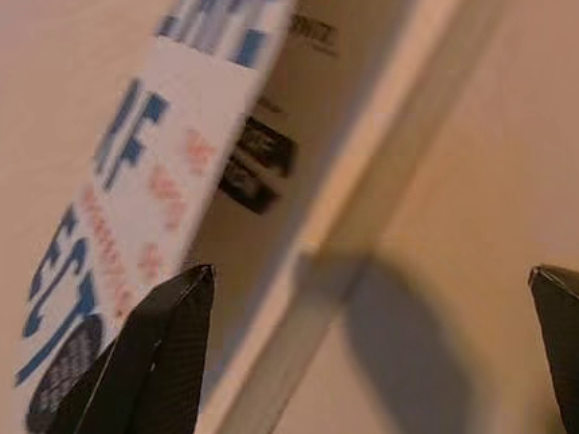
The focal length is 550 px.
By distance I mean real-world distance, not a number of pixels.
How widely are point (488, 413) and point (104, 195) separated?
132 millimetres

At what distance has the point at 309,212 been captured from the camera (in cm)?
13.0

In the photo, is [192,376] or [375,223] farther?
[375,223]

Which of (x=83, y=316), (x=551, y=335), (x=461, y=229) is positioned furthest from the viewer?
(x=83, y=316)

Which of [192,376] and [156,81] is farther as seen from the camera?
[156,81]

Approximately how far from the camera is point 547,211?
0.338 feet

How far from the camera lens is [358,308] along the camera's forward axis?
0.131m

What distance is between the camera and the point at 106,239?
0.164 metres

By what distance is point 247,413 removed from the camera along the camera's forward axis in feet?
0.448

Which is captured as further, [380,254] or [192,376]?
[380,254]

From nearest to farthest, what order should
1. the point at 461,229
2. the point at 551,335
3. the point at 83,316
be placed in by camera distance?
1. the point at 551,335
2. the point at 461,229
3. the point at 83,316

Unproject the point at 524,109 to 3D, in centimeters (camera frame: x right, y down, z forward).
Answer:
(4.8, -2.2, 10.9)

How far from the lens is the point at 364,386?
12.6 cm

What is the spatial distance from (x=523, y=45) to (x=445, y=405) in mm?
76

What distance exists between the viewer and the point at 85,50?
270 millimetres

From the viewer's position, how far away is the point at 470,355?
110 mm

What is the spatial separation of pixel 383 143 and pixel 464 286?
0.114 feet

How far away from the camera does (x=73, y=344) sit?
15.3 cm

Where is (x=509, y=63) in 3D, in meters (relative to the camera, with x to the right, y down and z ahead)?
(0.046, -0.032, 0.112)

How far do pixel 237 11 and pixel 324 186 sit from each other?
0.046 meters

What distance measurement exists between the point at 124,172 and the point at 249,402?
0.265 ft

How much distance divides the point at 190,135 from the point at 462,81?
0.064 meters

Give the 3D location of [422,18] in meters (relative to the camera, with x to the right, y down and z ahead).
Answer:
(0.028, -0.042, 0.114)
